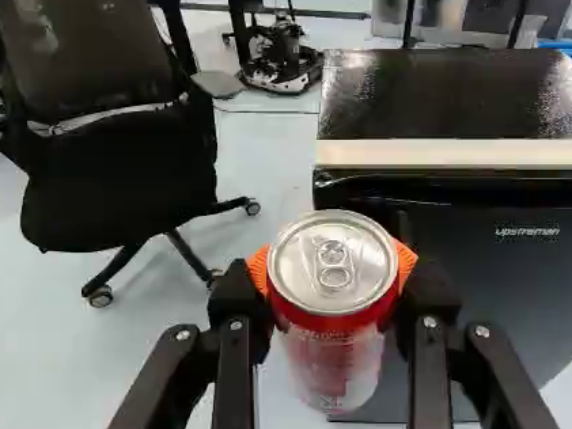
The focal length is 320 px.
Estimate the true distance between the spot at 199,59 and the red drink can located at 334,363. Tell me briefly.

About 331.9 cm, straight-line.

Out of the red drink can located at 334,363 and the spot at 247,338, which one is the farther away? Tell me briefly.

The red drink can located at 334,363 sits farther back.

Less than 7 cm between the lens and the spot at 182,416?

Nope.

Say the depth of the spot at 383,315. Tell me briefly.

That's 13.2 cm.

